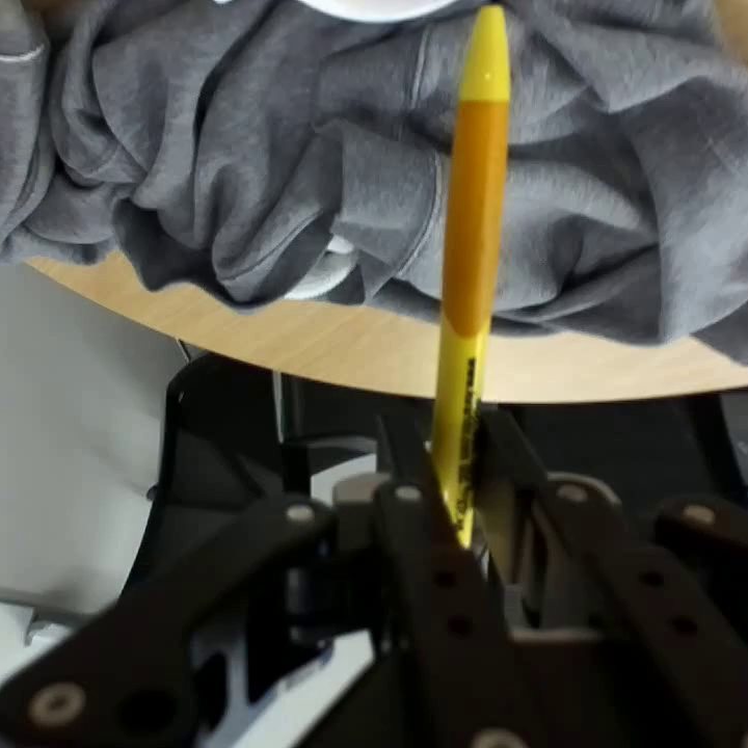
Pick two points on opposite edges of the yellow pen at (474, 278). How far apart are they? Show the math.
Physical size ≈ 1.0 cm
Edge pixels: (441, 275), (495, 280)
Apparent size = sqrt((495 - 441)^2 + (280 - 275)^2) = 54 px
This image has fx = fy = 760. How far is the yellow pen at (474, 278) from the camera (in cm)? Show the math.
Distance = focal length * physical size / apparent size = 760 * 1.0 / 54 = 14.1 cm
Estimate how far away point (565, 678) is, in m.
0.089
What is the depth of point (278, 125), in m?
0.366
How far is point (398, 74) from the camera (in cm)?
33.0
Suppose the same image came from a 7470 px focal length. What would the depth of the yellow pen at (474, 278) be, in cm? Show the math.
Distance = focal length * physical size / apparent size = 7470 * 1.0 / 54 = 138.3 cm
